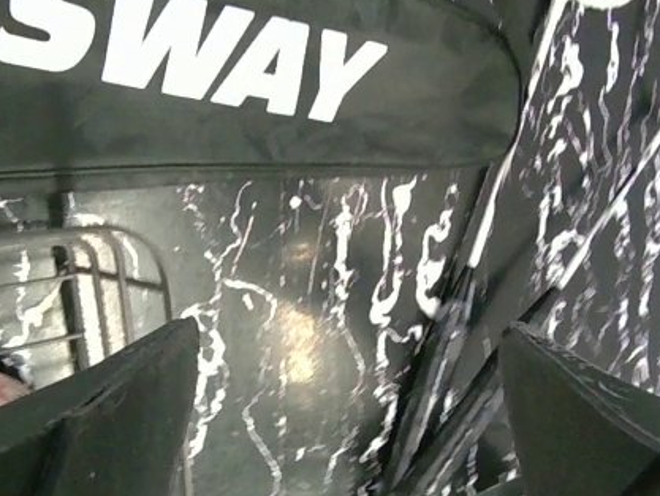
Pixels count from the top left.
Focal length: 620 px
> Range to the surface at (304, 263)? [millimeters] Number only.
382
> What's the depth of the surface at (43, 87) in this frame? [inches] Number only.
11.4
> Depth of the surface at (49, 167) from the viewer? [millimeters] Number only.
298
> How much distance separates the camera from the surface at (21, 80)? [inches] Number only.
11.2
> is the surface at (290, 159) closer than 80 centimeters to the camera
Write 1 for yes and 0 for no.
1
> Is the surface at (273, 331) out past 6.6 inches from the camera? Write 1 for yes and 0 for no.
1
